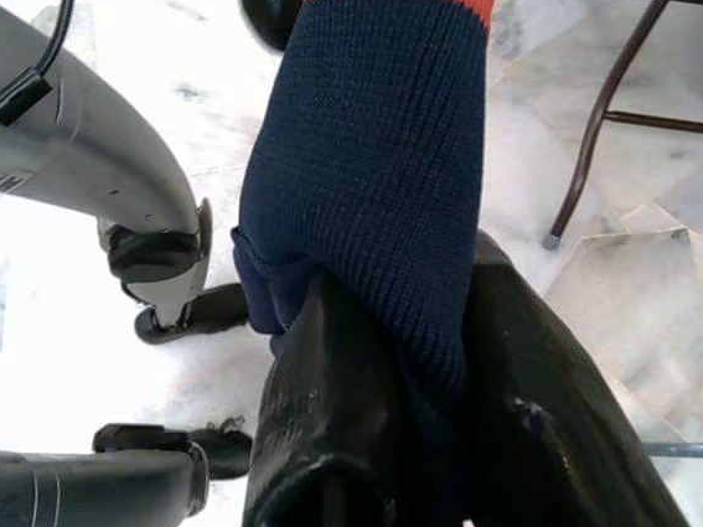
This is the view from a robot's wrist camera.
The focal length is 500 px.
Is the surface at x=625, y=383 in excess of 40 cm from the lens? yes
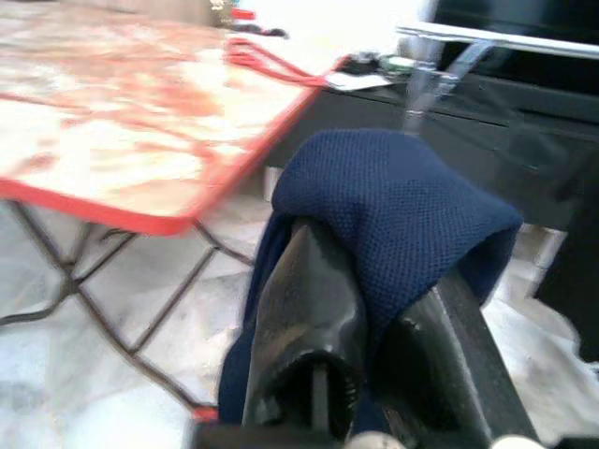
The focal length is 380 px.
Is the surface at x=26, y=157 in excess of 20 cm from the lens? yes
